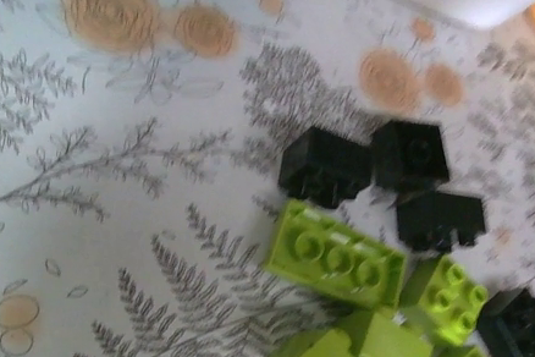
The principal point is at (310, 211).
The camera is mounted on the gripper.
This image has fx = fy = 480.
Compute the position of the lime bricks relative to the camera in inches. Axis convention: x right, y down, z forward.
(0.5, 0.8, 8.4)
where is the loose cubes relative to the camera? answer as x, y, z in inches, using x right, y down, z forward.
(0.2, -0.7, 7.7)
